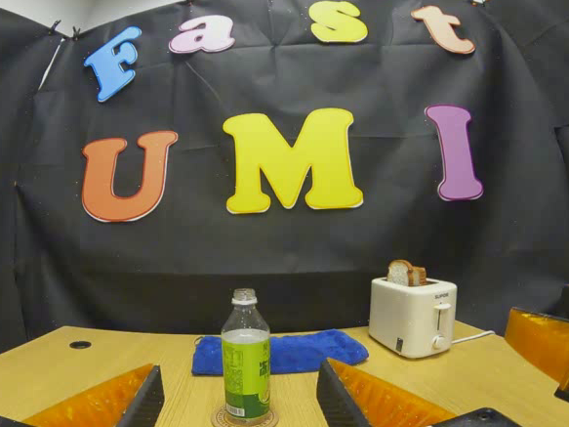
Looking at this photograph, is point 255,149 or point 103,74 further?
point 103,74

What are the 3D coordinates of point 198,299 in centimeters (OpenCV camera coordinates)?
(-20.3, 23.3, 69.8)

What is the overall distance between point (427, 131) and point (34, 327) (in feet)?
4.31

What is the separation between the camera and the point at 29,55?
0.77 metres

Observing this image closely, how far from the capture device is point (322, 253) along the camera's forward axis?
0.72 metres

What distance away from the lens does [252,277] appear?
70.2 centimetres

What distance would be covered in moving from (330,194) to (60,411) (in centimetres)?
71.4

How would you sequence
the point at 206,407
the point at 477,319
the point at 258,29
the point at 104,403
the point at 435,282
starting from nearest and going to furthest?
the point at 104,403 → the point at 206,407 → the point at 435,282 → the point at 477,319 → the point at 258,29

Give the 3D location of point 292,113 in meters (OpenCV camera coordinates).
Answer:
(0.028, -0.304, 0.802)

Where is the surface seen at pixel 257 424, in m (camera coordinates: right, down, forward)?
(-0.022, 0.286, 0.294)

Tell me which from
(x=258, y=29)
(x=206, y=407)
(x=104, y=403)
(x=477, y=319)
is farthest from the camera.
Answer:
(x=258, y=29)

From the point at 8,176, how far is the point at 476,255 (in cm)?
140.9

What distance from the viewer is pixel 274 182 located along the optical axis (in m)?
0.75

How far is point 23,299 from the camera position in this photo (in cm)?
64.9

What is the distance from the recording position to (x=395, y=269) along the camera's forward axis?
632mm

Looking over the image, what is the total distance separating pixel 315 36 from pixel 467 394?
1.10 m

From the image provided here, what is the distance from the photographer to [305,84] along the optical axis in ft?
2.73

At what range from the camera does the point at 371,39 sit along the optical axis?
2.827 feet

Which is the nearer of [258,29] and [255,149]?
[255,149]

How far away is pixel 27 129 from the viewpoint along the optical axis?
777mm

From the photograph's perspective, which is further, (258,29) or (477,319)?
(258,29)

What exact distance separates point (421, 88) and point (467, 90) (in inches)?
7.14

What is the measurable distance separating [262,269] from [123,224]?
0.39 m
